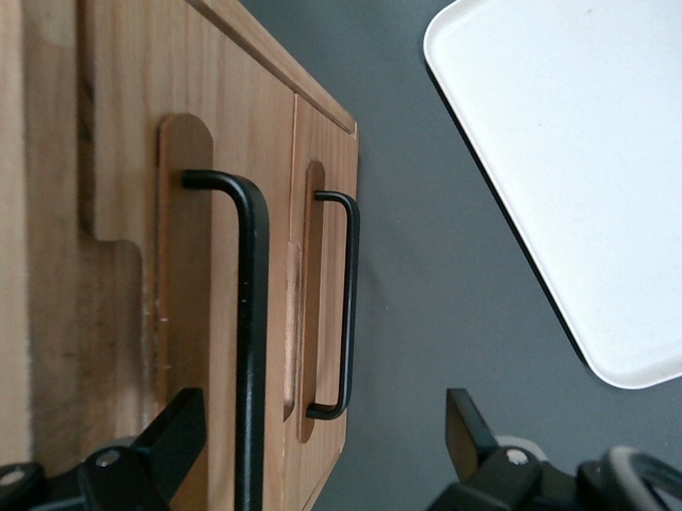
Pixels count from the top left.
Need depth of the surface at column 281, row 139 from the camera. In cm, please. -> Around 23.9 cm.
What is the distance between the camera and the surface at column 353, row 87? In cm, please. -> Estimated at 41.8 cm.
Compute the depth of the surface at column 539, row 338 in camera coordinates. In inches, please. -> Roughly 15.2 in from the viewpoint.
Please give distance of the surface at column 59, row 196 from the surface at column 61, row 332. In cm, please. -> approx 3.7 cm
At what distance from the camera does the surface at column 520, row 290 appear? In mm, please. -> Depth: 389 mm.
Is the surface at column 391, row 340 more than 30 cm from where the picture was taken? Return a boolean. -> True
